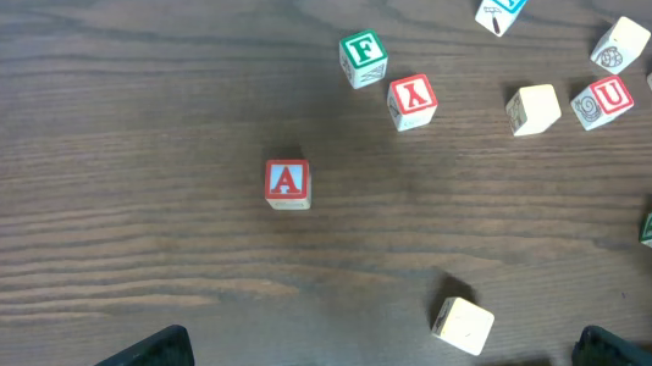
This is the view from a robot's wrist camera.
**Question:** Which side of the block at [623, 43] is its far side from the gripper, right or left, as the camera sees it?
**Answer:** Right

**Question:** Taking rightward in the camera view as positive, is the sideways position of the block at [623, 43] minus that of the gripper negative or positive?
**Answer:** Positive

